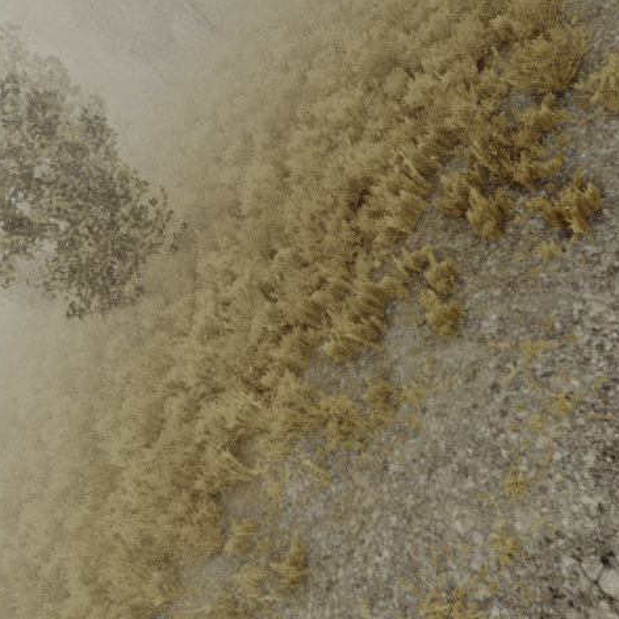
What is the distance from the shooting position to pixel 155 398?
6446mm

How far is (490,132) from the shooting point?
148 inches

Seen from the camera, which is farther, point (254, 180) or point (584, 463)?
point (254, 180)

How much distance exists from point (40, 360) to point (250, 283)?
991 centimetres

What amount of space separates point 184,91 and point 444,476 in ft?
64.4

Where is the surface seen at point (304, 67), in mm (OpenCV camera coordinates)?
(-130, -5450, 9237)

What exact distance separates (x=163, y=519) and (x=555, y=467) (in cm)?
357

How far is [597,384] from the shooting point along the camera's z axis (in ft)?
9.01

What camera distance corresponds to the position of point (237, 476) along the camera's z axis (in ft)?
15.2

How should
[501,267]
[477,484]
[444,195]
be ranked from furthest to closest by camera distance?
[444,195] > [501,267] > [477,484]

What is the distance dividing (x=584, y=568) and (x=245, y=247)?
5.58 meters

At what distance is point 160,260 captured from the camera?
9.23 m

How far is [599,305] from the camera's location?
2990 millimetres

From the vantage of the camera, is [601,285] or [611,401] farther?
[601,285]

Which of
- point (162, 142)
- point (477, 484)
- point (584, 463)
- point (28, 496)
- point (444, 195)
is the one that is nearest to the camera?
point (584, 463)

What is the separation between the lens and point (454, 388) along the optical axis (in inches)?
135

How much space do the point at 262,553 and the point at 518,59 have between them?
5637 millimetres

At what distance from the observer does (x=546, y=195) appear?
3.68 meters

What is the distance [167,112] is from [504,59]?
48.5 feet

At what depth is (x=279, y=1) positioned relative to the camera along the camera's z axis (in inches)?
504

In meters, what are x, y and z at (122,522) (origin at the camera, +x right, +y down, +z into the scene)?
(-2.45, 2.77, 5.56)

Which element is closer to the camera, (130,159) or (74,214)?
(74,214)

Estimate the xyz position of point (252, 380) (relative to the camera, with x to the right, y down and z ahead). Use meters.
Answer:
(-0.69, 0.84, 5.07)
